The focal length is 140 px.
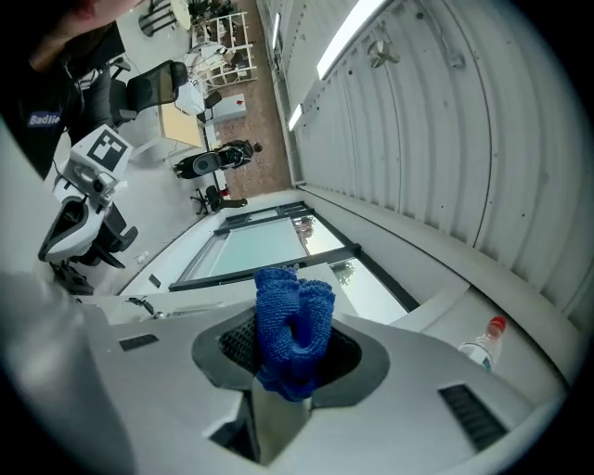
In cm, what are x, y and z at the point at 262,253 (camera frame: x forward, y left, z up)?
(192.1, 43.7, -29.3)

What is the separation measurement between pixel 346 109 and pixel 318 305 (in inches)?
86.11

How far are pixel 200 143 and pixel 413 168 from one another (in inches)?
116.04

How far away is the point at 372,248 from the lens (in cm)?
129.0

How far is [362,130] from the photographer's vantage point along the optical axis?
1291mm

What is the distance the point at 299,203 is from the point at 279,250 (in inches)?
81.31

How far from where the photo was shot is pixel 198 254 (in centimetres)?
203.9

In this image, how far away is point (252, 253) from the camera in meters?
1.954

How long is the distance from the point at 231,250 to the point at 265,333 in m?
2.350

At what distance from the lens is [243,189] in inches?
172.62

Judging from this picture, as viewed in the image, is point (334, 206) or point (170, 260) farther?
point (334, 206)

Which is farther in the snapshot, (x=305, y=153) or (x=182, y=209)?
(x=305, y=153)

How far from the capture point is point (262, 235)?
2.488 meters

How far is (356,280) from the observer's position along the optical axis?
118.6cm

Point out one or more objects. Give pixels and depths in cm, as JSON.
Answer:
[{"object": "bunched cloth", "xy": [292, 329], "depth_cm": 6.6}]

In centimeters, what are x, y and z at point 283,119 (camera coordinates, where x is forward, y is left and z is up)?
(347.2, 29.2, 336.1)

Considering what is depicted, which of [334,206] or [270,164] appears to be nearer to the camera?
[334,206]

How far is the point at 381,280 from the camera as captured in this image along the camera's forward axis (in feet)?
3.398
